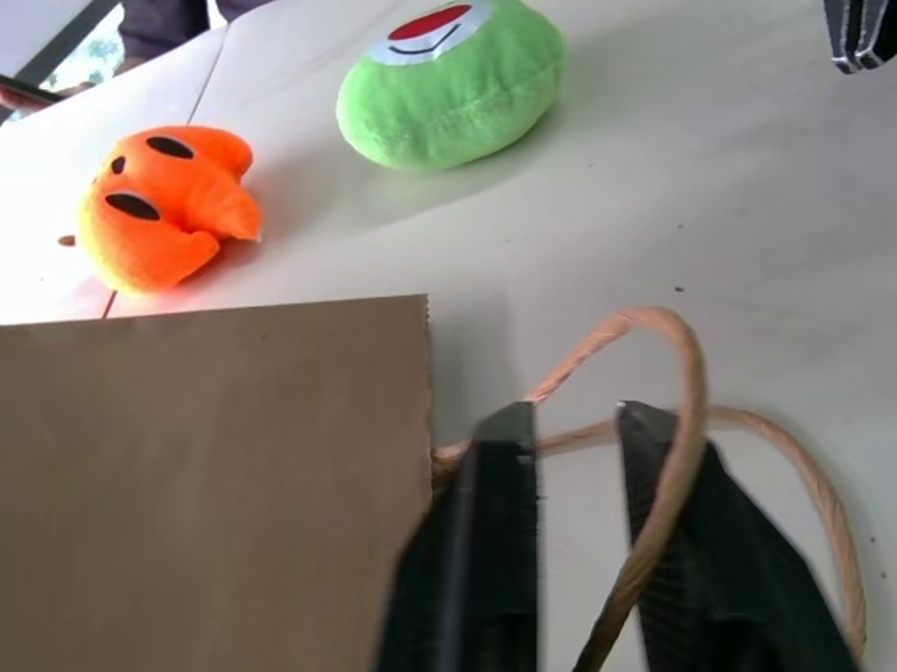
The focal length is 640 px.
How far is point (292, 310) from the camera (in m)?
0.208
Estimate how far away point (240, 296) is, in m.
0.265
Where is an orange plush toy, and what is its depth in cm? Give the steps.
Pixel: (162, 206)
Endpoints: (84, 248), (251, 154)
Apparent span = sqrt((251 - 84)^2 + (248 - 154)^2) = 192 px
True span ≈ 8.7 cm
Distance = focal length * true span / apparent span = 640 * 8.7 / 192 = 29.0 cm
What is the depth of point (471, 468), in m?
0.074
